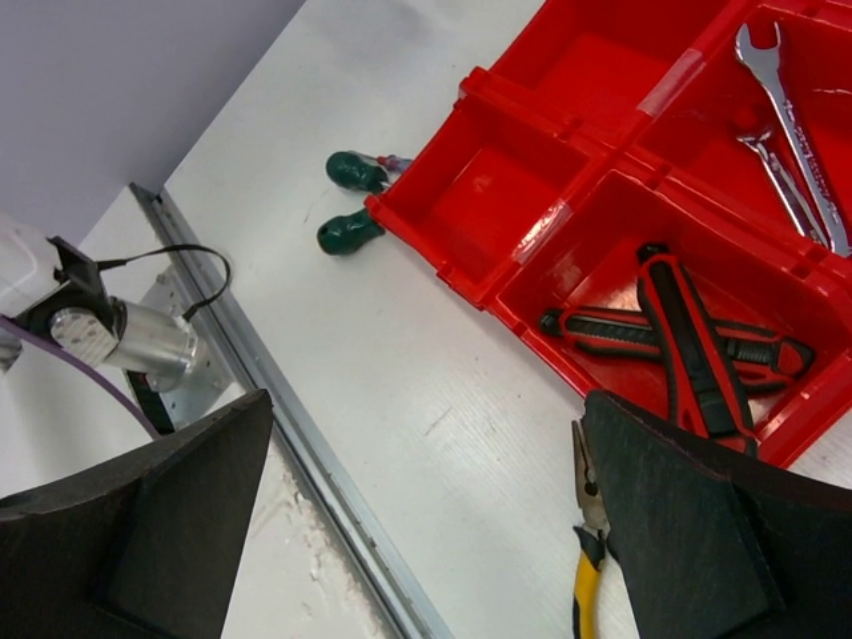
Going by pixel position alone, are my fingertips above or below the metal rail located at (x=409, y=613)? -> above
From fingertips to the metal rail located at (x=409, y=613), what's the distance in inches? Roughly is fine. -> 11
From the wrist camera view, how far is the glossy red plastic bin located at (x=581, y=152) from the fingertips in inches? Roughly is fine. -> 9
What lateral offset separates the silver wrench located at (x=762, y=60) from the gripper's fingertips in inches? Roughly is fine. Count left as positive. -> -7
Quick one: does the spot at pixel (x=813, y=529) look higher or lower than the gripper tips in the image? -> lower
